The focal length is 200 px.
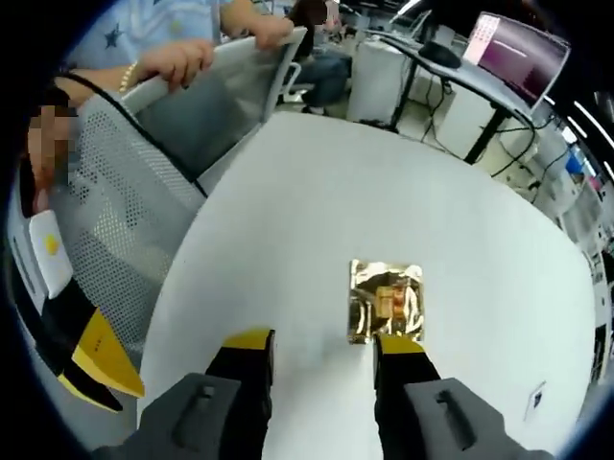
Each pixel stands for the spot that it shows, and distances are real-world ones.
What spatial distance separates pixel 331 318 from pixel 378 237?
78 millimetres

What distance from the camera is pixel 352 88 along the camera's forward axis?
1210 millimetres

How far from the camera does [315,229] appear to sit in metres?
0.17

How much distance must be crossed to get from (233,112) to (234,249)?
329 millimetres

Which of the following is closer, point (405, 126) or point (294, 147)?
point (294, 147)

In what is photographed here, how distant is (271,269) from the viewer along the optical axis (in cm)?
14.7

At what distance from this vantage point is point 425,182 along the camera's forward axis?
0.678 ft

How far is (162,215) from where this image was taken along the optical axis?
147mm

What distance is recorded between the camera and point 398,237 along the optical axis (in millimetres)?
169

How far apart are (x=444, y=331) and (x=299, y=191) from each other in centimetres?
17.8

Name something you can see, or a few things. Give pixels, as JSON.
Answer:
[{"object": "mesh chair", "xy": [125, 182]}]

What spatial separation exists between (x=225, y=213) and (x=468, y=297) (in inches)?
9.31

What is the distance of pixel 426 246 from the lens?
0.549 feet

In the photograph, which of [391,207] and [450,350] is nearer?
[450,350]

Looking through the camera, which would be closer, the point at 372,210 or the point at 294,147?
the point at 372,210

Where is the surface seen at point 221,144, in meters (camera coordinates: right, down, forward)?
(-0.208, -0.202, 0.356)

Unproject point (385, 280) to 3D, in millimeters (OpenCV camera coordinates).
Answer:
(50, 31, 150)

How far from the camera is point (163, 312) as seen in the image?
0.394 ft
